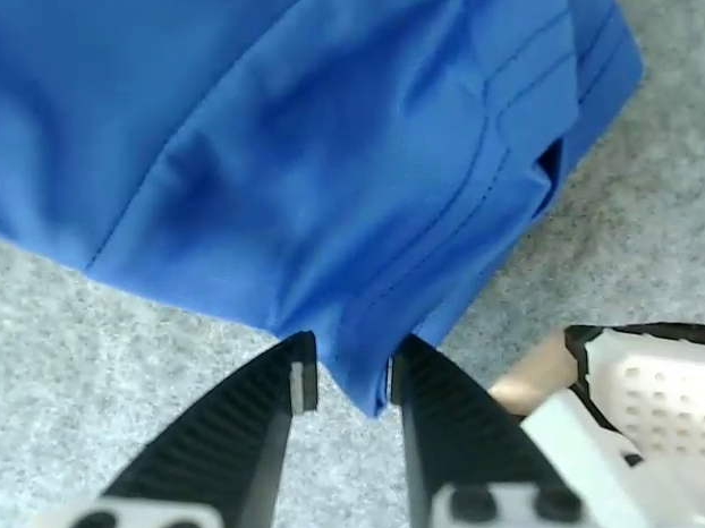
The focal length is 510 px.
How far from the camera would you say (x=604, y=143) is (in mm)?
139

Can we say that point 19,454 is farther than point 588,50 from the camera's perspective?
Yes

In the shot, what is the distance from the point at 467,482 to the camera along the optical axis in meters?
0.083

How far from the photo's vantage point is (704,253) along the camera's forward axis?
0.523 feet

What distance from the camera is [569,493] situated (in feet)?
0.262

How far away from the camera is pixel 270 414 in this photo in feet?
0.330

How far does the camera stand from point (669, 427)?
171 mm

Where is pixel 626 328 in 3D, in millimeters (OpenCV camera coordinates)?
(89, 21, 168)

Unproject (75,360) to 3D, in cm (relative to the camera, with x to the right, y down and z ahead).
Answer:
(-7.9, 2.8, 14.5)

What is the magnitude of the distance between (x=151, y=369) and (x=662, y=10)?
16.6cm

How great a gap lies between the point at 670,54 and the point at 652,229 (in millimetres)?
49

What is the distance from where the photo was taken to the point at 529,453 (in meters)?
0.089

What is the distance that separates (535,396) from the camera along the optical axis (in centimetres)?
17.7

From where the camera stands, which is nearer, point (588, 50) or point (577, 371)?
point (588, 50)

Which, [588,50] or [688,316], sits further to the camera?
[688,316]

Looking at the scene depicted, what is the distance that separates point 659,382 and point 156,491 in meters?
0.151

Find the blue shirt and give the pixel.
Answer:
[329, 161]

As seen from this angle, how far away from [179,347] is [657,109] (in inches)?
5.76
